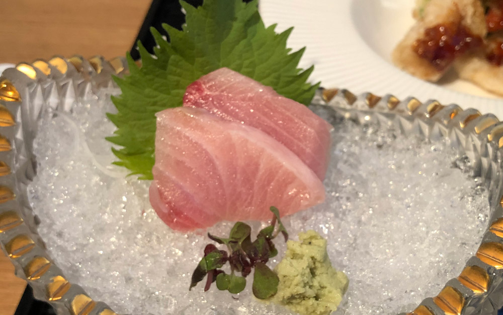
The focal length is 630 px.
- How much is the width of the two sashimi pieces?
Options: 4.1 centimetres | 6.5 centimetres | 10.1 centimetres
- 6.5 centimetres
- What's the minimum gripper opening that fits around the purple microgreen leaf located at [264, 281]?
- 0.8 centimetres
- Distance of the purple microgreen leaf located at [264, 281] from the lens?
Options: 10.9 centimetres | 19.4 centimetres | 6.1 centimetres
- 19.4 centimetres
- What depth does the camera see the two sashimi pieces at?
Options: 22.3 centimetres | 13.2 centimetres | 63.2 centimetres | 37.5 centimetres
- 22.3 centimetres
